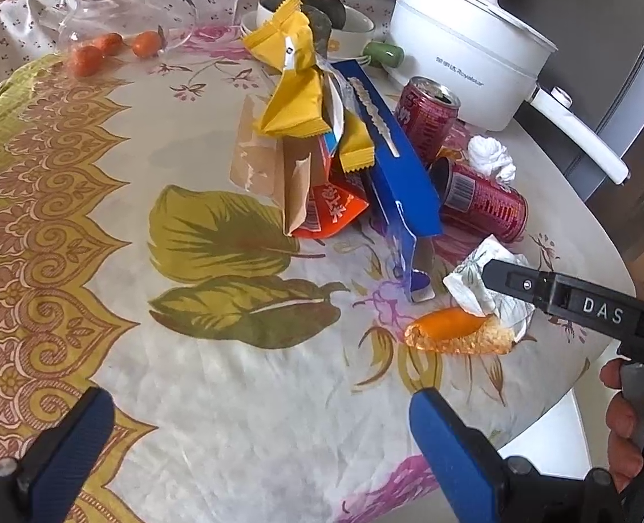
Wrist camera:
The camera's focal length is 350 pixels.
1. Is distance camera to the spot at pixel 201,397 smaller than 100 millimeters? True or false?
false
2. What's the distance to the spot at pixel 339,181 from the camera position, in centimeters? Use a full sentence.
The spot at pixel 339,181 is at a depth of 21.2 centimeters.
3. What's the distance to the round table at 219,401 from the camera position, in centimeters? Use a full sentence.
From the viewpoint of this photo, the round table at 219,401 is 16.5 centimeters away.
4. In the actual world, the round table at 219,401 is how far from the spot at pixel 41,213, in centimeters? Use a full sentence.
Going straight from the round table at 219,401 to the spot at pixel 41,213 covers 19.1 centimeters.
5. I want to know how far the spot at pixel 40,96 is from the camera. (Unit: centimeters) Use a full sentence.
Seen from the camera, the spot at pixel 40,96 lies at a depth of 27.2 centimeters.
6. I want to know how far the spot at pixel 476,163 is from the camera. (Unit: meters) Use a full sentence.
The spot at pixel 476,163 appears at a camera distance of 0.288 meters.
